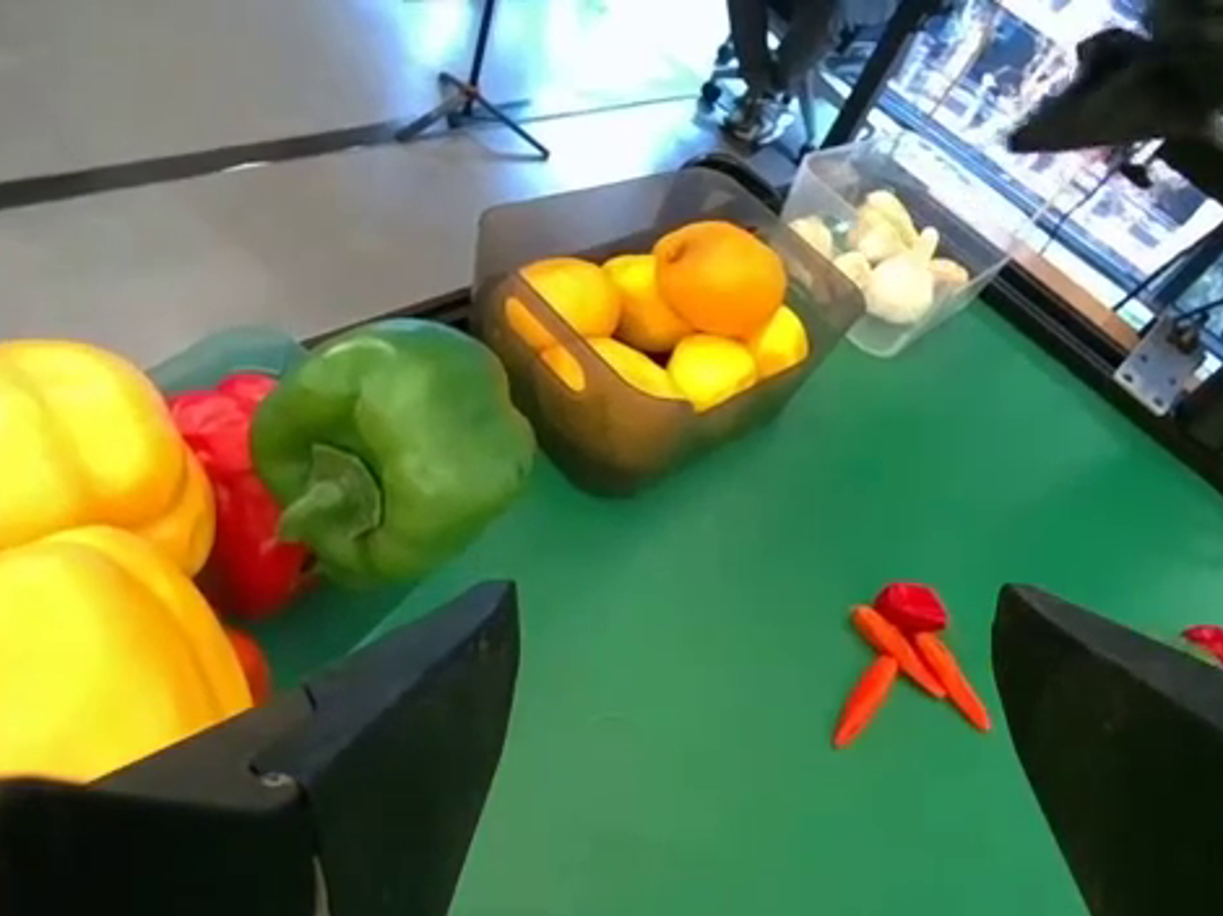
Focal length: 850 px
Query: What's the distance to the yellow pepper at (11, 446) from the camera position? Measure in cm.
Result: About 20.1 cm.
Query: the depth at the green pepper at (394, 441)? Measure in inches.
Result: About 9.1 in.
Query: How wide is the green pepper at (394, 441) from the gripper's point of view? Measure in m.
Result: About 0.074 m.
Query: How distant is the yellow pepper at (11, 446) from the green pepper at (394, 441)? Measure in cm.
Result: About 8.8 cm.
